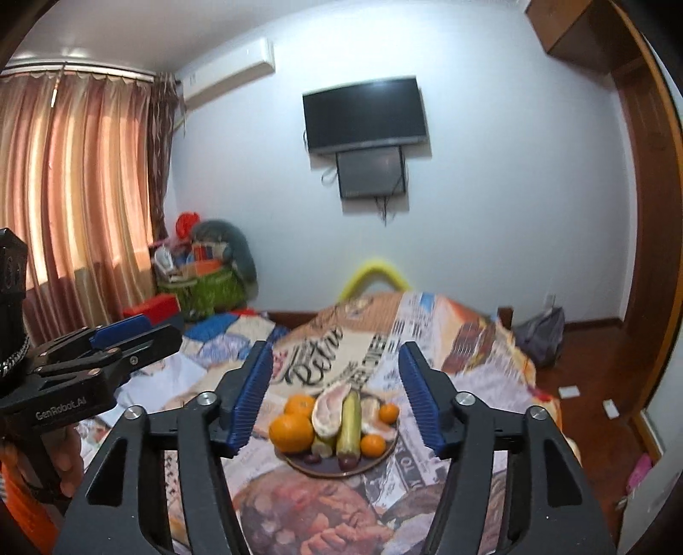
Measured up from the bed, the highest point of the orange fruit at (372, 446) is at 34 mm.
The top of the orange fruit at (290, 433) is 65 mm above the bed.
